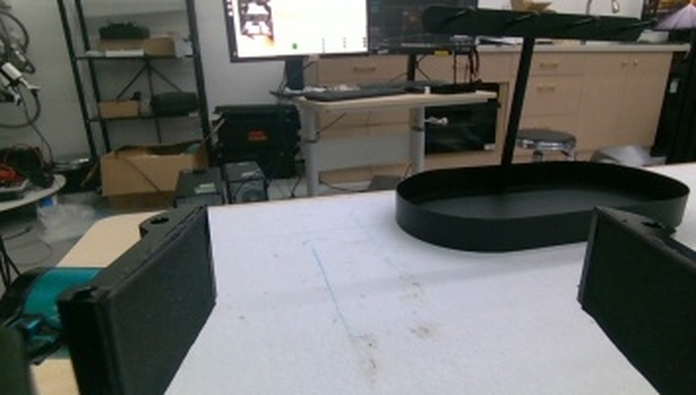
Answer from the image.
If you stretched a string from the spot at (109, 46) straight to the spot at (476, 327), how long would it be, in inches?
121.5 inches

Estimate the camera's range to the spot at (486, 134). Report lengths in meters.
2.939 meters

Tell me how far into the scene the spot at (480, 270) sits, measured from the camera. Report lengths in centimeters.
32.4 centimeters

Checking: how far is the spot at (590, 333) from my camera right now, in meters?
0.246 meters

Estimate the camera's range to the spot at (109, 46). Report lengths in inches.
106.3 inches

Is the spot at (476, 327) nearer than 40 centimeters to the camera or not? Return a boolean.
true

